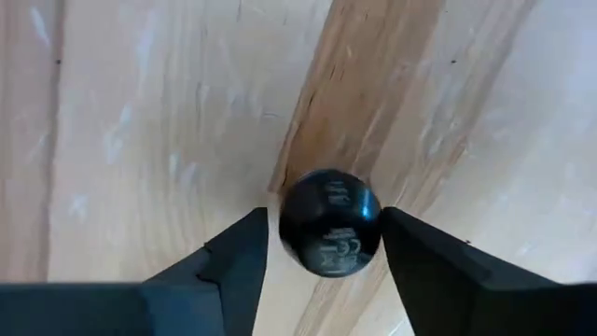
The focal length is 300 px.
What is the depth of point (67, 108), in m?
0.085
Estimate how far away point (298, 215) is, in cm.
9.5
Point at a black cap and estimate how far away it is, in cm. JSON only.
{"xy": [330, 224], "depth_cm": 9.2}
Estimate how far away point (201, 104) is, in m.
0.089
